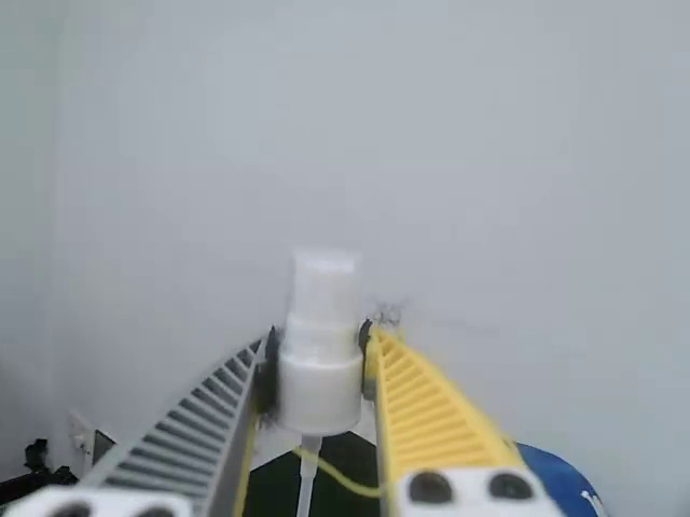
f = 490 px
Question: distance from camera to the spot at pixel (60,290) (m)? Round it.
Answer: Roughly 1.12 m from the viewpoint.

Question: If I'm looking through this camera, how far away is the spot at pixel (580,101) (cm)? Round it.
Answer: Close to 48 cm.

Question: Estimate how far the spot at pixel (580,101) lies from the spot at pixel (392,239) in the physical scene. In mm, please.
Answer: About 254 mm, straight-line.

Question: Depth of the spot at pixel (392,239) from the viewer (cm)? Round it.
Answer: I'd estimate 62 cm.

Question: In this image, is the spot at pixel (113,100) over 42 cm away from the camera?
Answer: Yes.

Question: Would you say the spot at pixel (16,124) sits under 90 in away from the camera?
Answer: Yes.

